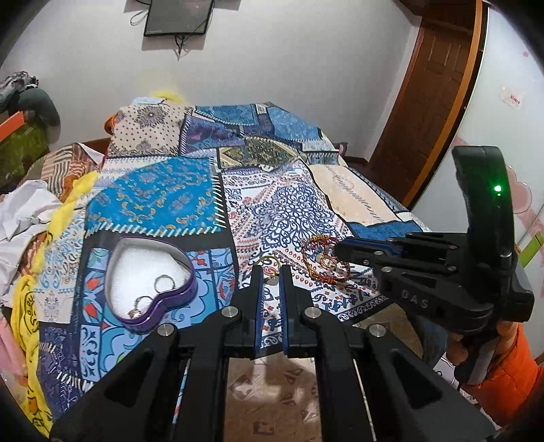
For the wooden door @ (425, 85) and the purple heart-shaped box @ (149, 282), which is farther from the camera?
=> The wooden door.
Could you check which is nearer to the camera, pixel (325, 223) or pixel (330, 114)?
=> Pixel (325, 223).
Check which of pixel (248, 363) and pixel (179, 227) is farther from the camera.
=> Pixel (179, 227).
What's the distance between the purple heart-shaped box @ (149, 282) and the wooden door @ (425, 85)?
=> About 90.5 in.
Okay, pixel (170, 215) versus pixel (442, 209): which one's closer to the camera?
=> Pixel (170, 215).
Pixel (221, 74) — depth?
=> About 45.0 in.
Let me check the distance from pixel (330, 114) to pixel (325, 223).
=> About 69.0 in.
Determine the distance from pixel (179, 227) to pixel (248, 363).
=> About 8.0 in.
